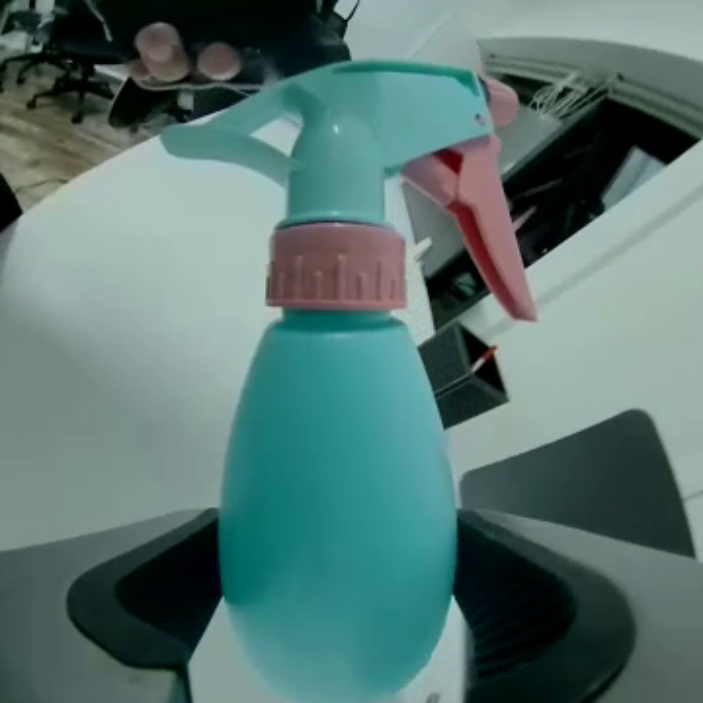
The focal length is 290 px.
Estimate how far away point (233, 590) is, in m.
0.079
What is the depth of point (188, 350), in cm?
25.5
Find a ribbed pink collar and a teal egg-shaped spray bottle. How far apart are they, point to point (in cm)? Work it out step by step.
Ribbed pink collar: pixel (334, 268), depth ≈ 6.9 cm
Teal egg-shaped spray bottle: pixel (340, 500), depth ≈ 6.7 cm
Difference across the image ≈ 5.6 cm
Depth difference = 6.9 − 6.7 = 0.2 cm
Straight-line distance = √(difference across the image² + depth difference²) = √(5.6² + 0.2²) = 5.6 cm
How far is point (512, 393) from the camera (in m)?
0.574
